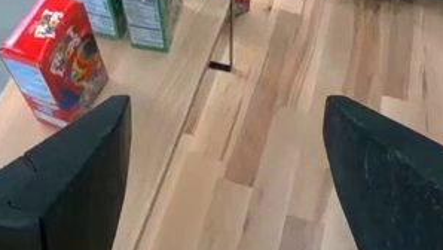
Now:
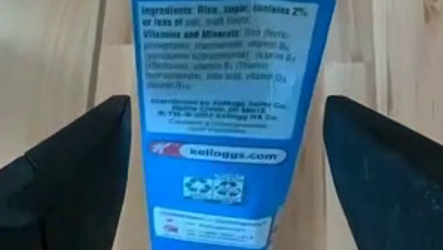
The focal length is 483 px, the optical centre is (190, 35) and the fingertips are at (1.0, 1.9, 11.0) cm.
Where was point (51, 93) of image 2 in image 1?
[154, 127]
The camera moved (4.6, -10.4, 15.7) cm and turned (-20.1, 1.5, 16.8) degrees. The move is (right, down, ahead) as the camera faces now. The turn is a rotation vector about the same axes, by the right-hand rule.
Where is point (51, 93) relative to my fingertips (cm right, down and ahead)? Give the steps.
Same point in image 1: (154, 127)
Lens distortion: small
Without the rotation = (154, 127) rotated by (20.1, -1.5, -16.8) degrees = (145, -33)
Shift in y = -33 − 93 = -126 px
Pixels from centre = -33 − 35 = -68 px
Depth = (focal length × move down − pixels from centre × move ahead) / shift = (483 × (-10.4) − (-68) × 15.7) / (-126) = (-5023.2 − (-1067.6)) / (-126) = -3955.6 / (-126) = 31.4 cm
Right of the camera = (x − centre x) × depth / focal length = (51 − 190) × 31.4 / 483 = -9.0 cm
Down from the camera = (y − centre y) × depth / focal length = (93 − 35) × 31.4 / 483 = 3.8 cm
From the fingertips = (right, down, depth) − fingertips = (-9.0, 3.8, 31.4) − (1.0, 1.9, 11.0) = (-10.0, 1.9, 20.4) cm
If I closed now, would that point be between the fingertips? no
